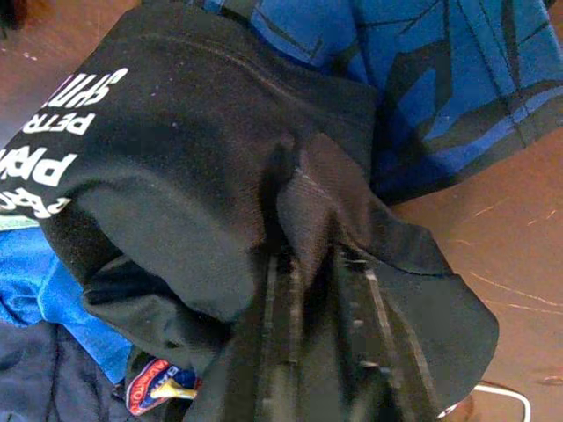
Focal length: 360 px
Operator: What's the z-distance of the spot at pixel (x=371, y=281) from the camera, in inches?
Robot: roughly 3.3 in
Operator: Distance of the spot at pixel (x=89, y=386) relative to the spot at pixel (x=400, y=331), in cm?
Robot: roughly 33.6 cm
